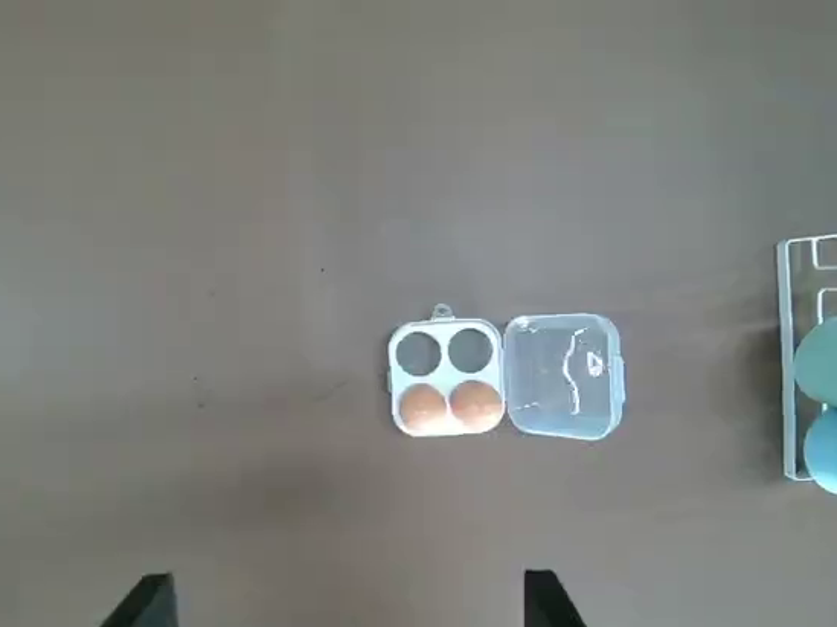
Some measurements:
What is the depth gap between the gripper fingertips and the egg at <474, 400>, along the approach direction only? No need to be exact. 37 centimetres
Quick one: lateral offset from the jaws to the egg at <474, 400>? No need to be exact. right 8 centimetres
